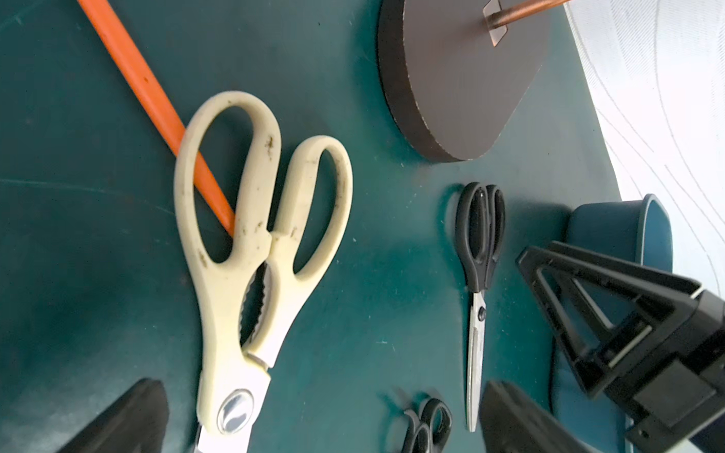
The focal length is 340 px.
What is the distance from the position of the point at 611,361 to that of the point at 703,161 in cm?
44.9

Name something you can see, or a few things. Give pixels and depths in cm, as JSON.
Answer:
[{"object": "cream shears", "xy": [258, 238], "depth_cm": 12.8}, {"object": "orange rod", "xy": [114, 31], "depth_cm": 9.7}]

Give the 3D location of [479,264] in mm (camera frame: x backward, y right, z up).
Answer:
(-252, 79, -24)

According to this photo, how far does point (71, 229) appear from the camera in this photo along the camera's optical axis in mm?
98

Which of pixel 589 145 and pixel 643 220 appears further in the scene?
pixel 589 145

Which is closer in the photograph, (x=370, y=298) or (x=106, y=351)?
(x=106, y=351)

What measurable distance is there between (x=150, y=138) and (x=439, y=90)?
0.15 m

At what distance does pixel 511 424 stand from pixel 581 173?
0.41m

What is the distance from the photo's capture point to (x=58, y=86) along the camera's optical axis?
0.09 meters

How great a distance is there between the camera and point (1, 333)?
0.289 feet

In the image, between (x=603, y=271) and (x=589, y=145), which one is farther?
(x=589, y=145)

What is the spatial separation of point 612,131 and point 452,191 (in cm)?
38.4

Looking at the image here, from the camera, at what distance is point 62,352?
0.10m

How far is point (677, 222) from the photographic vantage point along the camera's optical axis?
1.913ft

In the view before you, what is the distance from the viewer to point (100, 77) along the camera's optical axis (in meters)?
0.10

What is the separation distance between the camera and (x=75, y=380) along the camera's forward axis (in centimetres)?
10.1

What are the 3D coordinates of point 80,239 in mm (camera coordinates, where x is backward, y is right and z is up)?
(-100, -89, -4)

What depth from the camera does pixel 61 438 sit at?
99 millimetres
